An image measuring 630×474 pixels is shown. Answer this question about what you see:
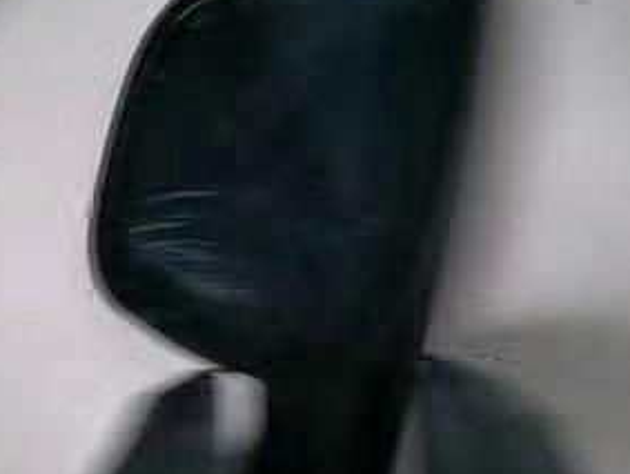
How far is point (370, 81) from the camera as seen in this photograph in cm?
11.0

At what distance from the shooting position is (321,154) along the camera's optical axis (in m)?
0.107

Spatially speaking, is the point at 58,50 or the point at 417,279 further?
the point at 58,50

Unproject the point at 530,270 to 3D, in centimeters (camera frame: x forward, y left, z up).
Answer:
(10.8, -2.5, -0.4)

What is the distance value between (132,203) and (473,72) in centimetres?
4.6

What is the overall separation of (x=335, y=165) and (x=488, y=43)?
27 millimetres

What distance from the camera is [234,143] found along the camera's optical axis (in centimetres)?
11.1

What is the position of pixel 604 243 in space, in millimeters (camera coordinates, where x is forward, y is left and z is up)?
(107, -33, -1)

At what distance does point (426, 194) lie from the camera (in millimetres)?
107

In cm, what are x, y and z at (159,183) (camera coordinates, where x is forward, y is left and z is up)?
(11.3, 2.0, 0.7)

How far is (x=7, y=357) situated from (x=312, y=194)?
1.98 inches

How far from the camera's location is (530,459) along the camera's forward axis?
7.9cm

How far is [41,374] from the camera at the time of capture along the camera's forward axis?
11.9cm

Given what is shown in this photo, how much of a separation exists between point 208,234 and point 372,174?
0.021 meters

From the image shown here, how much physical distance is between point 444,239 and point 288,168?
2.0 cm

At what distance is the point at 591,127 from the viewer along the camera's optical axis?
0.111 meters

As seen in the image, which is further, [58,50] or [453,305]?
[58,50]

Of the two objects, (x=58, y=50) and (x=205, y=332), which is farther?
(x=58, y=50)

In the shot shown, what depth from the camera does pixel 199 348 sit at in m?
0.107

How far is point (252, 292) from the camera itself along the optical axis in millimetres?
105
